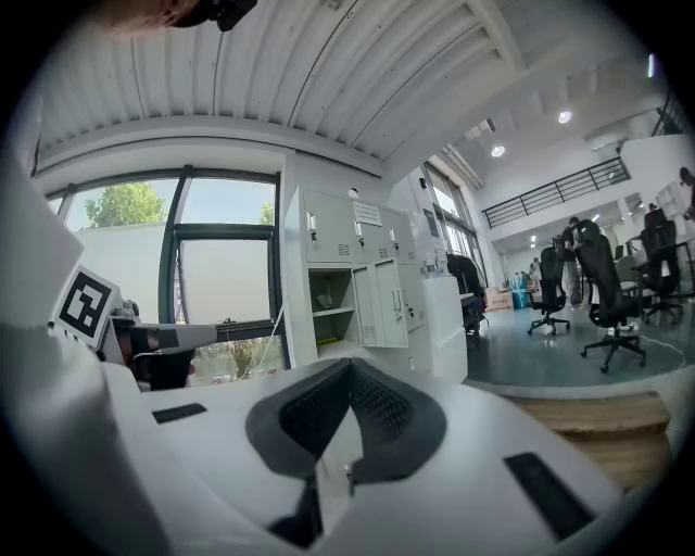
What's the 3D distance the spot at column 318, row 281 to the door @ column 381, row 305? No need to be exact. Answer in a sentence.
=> distance from the spot at column 318, row 281 to the door @ column 381, row 305 is roughly 0.5 m
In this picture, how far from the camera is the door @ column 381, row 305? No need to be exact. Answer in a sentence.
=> Measured from the camera, the door @ column 381, row 305 is 0.8 m away.
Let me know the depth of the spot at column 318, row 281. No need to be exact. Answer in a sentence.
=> Seen from the camera, the spot at column 318, row 281 lies at a depth of 1.1 m.
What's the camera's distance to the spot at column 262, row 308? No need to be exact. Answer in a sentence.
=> Along the camera's viewing axis, the spot at column 262, row 308 is 1.4 m out.
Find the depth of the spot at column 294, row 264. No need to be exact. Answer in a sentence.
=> From the lens, the spot at column 294, row 264 is about 0.9 m away.
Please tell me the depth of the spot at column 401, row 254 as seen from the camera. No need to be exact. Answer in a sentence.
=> The depth at the spot at column 401, row 254 is 1.1 m.
